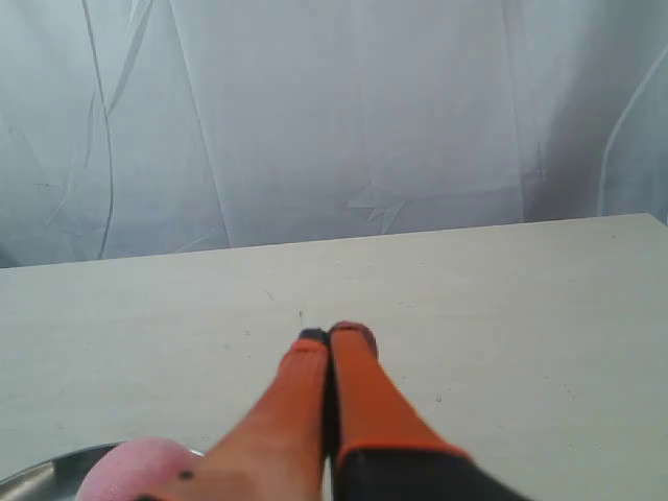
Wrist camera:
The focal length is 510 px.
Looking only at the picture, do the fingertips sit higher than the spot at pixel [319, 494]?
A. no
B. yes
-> B.
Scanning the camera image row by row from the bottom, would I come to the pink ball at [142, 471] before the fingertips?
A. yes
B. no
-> A.
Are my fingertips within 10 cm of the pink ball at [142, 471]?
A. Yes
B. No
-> B.
